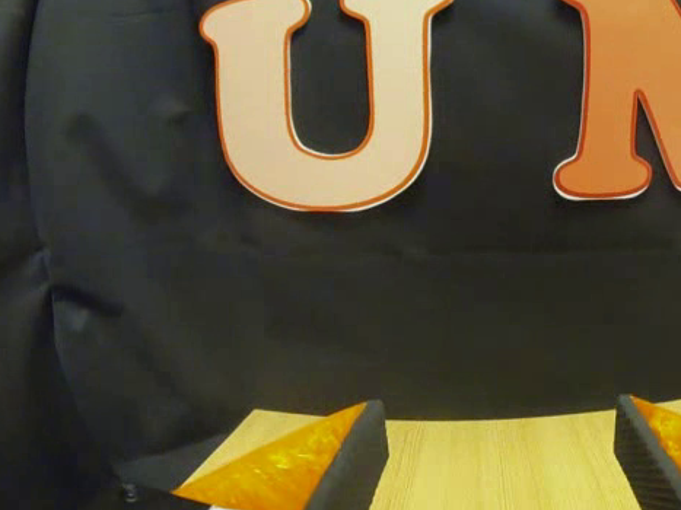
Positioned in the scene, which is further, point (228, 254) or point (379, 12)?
point (228, 254)

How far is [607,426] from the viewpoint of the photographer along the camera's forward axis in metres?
0.53

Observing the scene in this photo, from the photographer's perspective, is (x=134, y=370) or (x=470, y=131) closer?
(x=470, y=131)

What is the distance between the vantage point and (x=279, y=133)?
0.51m

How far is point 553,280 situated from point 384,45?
13.95 inches

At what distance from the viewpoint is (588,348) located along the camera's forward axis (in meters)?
0.52

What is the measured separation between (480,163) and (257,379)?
1.490 ft

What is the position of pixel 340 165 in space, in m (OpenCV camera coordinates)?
(-0.002, -0.109, 0.501)

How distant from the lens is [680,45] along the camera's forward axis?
0.35 m

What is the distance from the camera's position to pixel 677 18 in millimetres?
343

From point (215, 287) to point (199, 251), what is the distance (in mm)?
57

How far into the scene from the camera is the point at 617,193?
428 millimetres

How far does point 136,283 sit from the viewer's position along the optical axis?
61.3 centimetres

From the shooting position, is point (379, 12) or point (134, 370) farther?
point (134, 370)

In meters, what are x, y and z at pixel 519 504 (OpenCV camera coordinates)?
(0.178, 0.342, 0.451)

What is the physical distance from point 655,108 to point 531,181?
168 millimetres

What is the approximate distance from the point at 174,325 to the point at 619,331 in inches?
23.54

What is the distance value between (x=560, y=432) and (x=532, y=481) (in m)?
0.10

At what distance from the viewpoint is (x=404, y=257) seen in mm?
528

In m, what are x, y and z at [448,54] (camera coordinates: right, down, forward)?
(0.102, -0.237, 0.436)

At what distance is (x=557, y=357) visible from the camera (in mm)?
529
